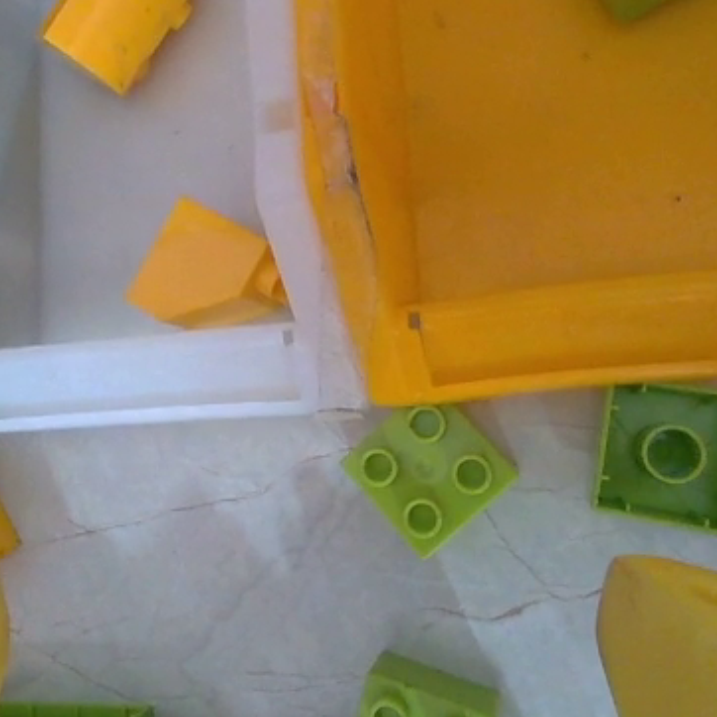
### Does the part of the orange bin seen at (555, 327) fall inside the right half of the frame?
yes

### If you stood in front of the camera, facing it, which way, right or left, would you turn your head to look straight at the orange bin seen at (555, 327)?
left

